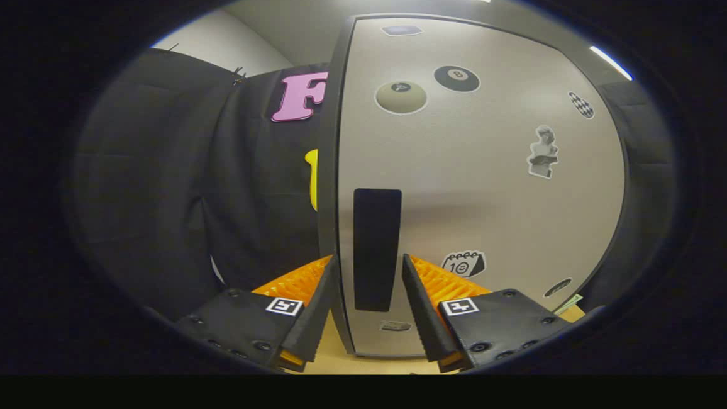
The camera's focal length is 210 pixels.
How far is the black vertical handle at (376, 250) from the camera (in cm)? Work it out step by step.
Physical size ≈ 3.8 cm
Edge pixels: (353, 249), (397, 251)
Apparent size = sqrt((397 - 353)^2 + (251 - 249)^2) = 44 px
Distance = focal length * physical size / apparent size = 210 * 3.8 / 44 = 18.1 cm
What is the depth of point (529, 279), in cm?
15.7
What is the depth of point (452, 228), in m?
0.16
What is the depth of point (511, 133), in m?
0.14
